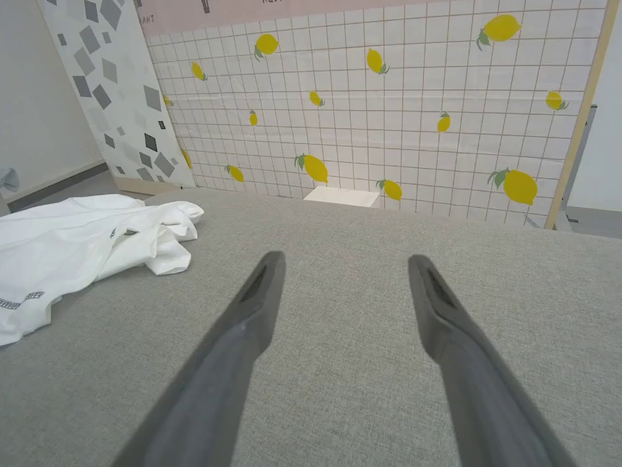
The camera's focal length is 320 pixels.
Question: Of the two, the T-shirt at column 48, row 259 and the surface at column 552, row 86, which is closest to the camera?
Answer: It's the T-shirt at column 48, row 259.

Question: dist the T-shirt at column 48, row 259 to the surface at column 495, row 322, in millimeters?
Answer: Somewhere around 453 mm.

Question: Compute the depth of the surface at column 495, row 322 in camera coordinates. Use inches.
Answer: Estimated at 9.6 in.

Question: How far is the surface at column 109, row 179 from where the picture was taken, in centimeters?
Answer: Its depth is about 184.9 cm.

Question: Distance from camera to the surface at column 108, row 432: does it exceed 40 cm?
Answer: No.

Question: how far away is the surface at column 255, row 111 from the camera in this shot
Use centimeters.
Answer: Its depth is about 103.7 cm.

